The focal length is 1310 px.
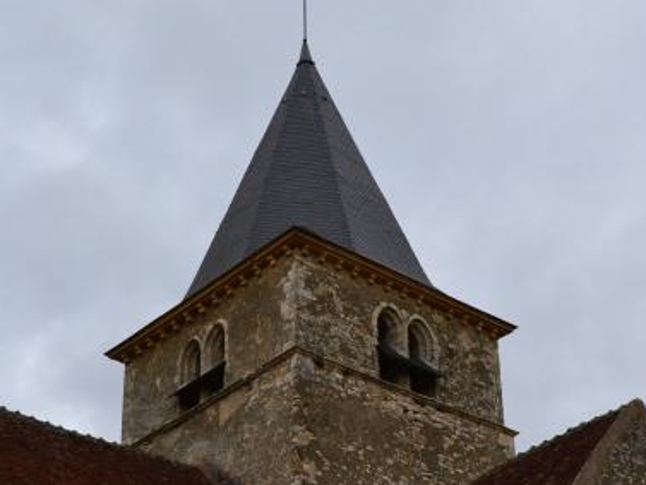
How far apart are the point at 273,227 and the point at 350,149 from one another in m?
3.60

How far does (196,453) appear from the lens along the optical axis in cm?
1992

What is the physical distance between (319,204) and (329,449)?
4.99 m

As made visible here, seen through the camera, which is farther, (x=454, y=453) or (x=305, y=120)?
(x=305, y=120)

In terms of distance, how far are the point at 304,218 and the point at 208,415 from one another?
3653 mm

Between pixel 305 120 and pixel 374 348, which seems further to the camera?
pixel 305 120

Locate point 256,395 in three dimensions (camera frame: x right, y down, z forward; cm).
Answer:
(-98, 223, 1913)

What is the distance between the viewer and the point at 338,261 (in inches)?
791

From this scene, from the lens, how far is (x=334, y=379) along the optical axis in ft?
62.2

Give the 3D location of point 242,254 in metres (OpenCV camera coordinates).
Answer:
(-1.29, 0.19, 21.08)

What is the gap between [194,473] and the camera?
19.1m

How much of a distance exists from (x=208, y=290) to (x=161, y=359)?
168cm

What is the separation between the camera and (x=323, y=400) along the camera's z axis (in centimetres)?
1858

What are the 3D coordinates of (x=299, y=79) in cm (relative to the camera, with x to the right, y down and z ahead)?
(-47, -316, 2561)

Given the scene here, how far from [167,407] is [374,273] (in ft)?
13.2

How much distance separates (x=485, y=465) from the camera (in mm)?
20119

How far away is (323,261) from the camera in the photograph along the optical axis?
20.0m

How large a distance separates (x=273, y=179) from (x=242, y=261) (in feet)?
9.21

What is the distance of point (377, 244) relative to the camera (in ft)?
70.8

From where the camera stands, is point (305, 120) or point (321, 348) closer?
point (321, 348)

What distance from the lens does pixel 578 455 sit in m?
16.3
